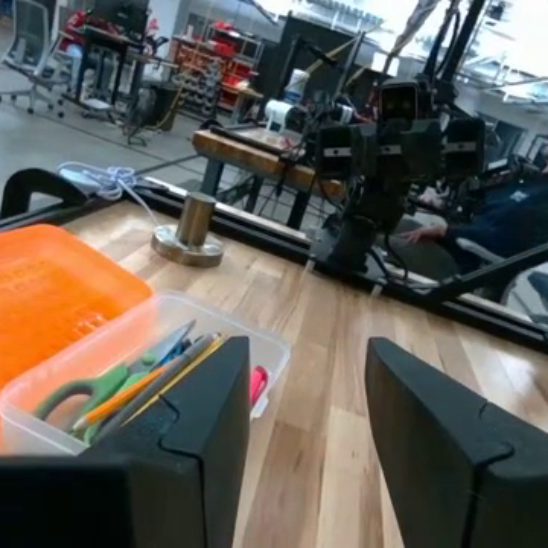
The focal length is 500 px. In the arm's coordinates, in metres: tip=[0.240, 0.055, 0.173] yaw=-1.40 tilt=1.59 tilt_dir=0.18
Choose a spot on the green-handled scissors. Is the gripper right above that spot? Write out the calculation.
Green-handled scissors: pixel (122, 375)
Spot straight below the gripper: below the picture
Offset right in the picture ~ -0.076 m
Offset up in the picture ~ 0.214 m
Picture right, in the arm's axes = (cos(yaw), sin(yaw)) = (cos(-1.40), sin(-1.40)) = (0.170, -0.985)
Picture up, in the arm's axes = (-sin(yaw), cos(yaw)) = (0.985, 0.170)
Move = offset right * picture right + offset up * picture up = -0.076 * (0.170, -0.985) + 0.214 * (0.985, 0.170) = (0.198, 0.111) m
New position = tip + move = (0.240, 0.055) + (0.198, 0.111) = (0.438, 0.166) m
Distance to move = sqrt(0.198**2 + 0.111**2) = 0.227 m
Lined up (within 0.02 m)? 0.227 >= 0.02, so no
